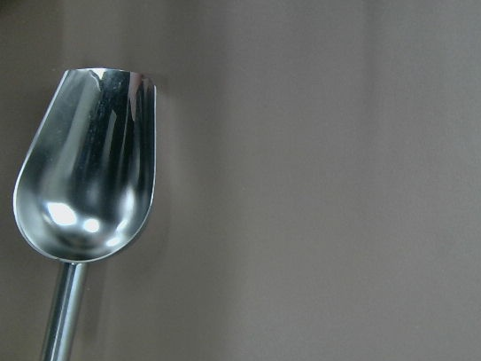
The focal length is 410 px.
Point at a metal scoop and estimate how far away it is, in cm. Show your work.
Location: (83, 193)
Endpoints: (13, 206), (120, 249)
Span in pixels = √((120 − 13)² + (249 − 206)²) = 115 px
Actual span ≈ 7.8 cm
Distance from the camera = focal length × actual span / span in pixels = 410 × 7.8 / 115 = 27.8 cm
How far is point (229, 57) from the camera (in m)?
0.31
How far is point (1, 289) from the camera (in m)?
0.33
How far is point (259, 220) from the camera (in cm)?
31.9
